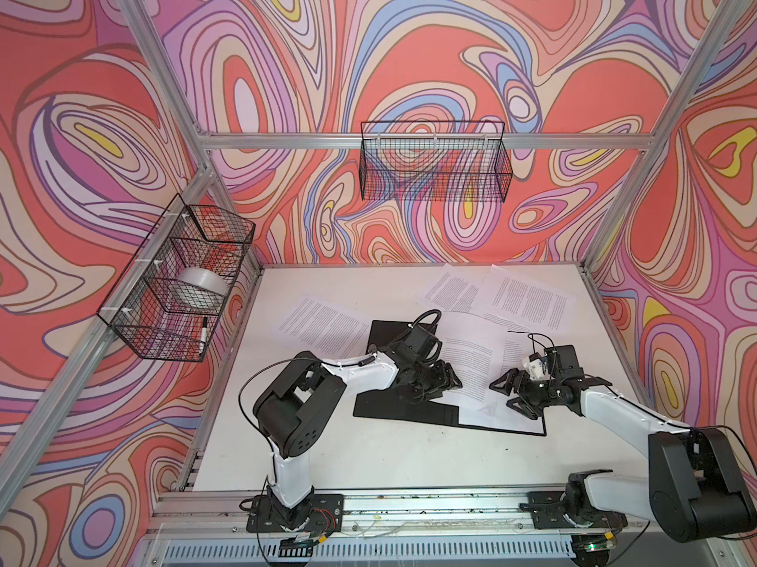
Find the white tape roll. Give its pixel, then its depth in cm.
(197, 289), 71.3 cm
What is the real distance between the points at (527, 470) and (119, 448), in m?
0.863
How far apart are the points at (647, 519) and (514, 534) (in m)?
0.314
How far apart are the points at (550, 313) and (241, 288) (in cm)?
102.3
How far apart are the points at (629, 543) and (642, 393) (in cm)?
42.7
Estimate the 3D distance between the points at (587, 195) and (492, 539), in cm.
98.5
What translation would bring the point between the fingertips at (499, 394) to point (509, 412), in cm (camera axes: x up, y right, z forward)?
-4.3, 2.4, -0.6
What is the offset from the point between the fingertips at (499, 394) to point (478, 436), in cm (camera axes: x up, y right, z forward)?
-9.7, -5.9, -2.6
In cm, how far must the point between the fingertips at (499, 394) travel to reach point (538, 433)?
12.7
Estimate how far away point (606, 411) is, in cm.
58.1
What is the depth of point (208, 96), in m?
0.843
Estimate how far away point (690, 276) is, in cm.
82.2
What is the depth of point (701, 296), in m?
0.793
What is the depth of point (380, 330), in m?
1.057
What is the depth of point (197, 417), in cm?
92.7
